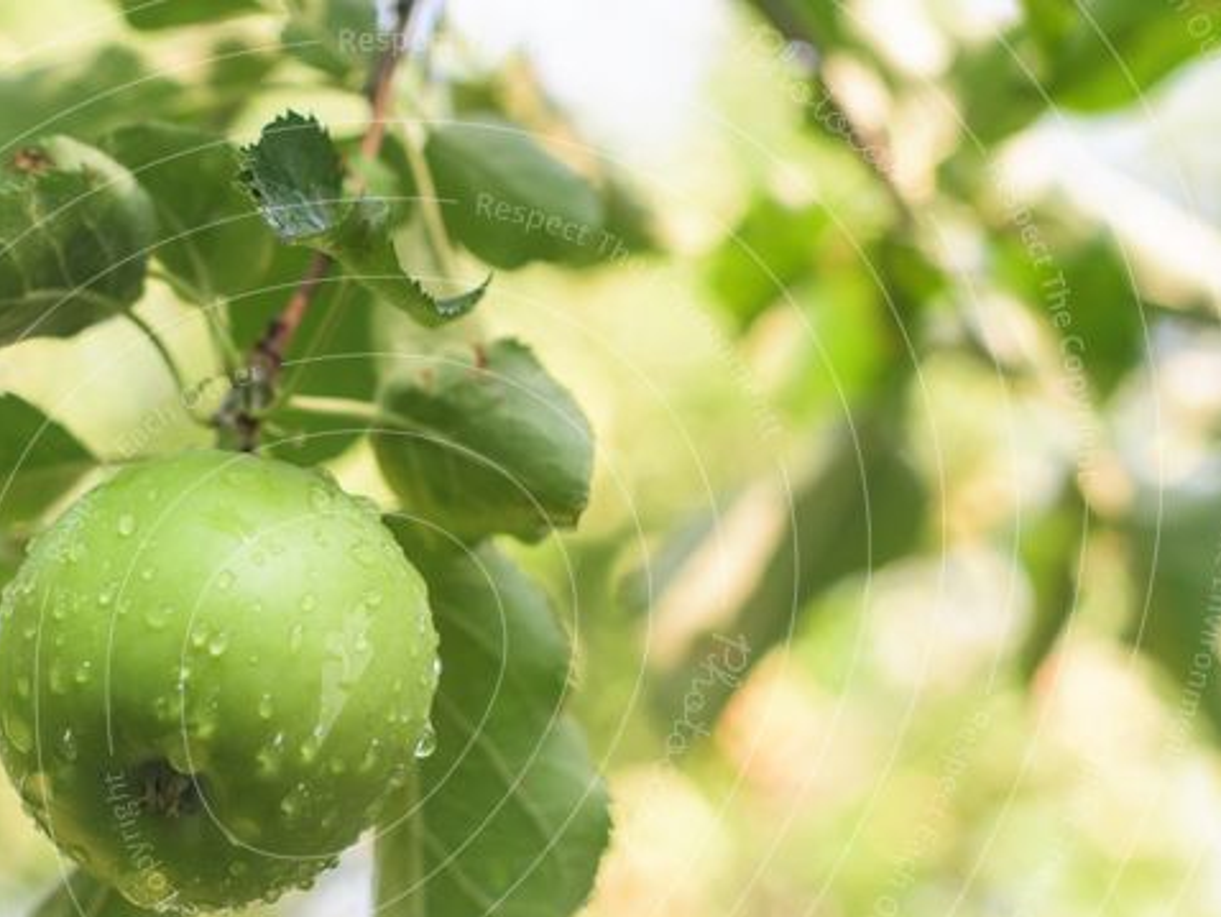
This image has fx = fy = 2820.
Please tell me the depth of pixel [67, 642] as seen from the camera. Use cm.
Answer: Depth: 37.9 centimeters.
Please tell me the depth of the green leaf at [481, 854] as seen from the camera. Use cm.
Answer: Depth: 46.0 centimeters.
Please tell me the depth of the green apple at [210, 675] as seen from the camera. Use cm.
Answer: Depth: 37.4 centimeters.
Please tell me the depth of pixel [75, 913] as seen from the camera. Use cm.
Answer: Depth: 46.9 centimeters.
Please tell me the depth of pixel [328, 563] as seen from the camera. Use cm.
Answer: Depth: 38.0 centimeters.
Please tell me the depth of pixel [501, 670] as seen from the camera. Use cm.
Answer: Depth: 45.3 centimeters.
